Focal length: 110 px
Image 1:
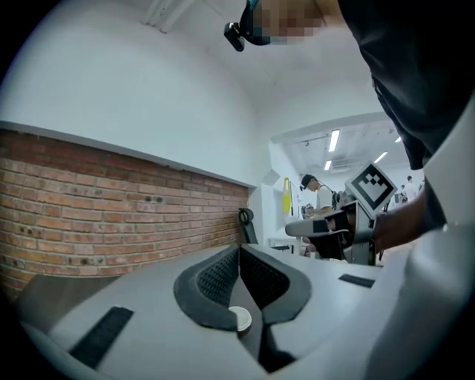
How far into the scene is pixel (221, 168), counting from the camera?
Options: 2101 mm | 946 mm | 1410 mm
946 mm
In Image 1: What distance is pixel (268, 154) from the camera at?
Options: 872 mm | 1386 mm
1386 mm
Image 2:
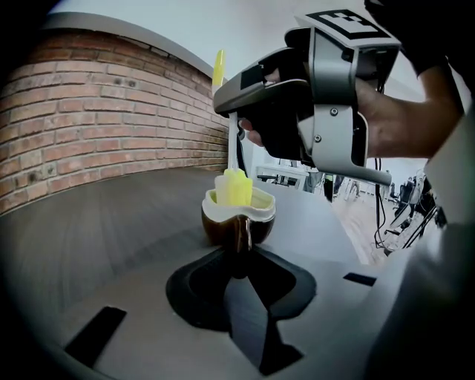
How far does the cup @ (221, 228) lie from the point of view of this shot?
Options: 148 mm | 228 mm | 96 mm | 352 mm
96 mm
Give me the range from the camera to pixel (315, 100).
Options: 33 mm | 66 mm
66 mm
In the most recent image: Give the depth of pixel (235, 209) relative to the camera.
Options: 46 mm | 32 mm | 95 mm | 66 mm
95 mm
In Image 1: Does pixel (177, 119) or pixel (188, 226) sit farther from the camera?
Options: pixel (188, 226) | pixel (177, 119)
pixel (188, 226)
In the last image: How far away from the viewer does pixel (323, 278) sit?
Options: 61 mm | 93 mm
93 mm
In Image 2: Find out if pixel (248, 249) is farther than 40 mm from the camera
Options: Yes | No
Yes
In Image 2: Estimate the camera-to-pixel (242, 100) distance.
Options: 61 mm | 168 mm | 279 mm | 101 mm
101 mm
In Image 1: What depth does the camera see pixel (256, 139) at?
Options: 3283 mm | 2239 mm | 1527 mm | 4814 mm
1527 mm
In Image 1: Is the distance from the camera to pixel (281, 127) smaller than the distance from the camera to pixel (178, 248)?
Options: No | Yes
No
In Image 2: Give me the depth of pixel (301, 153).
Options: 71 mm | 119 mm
119 mm
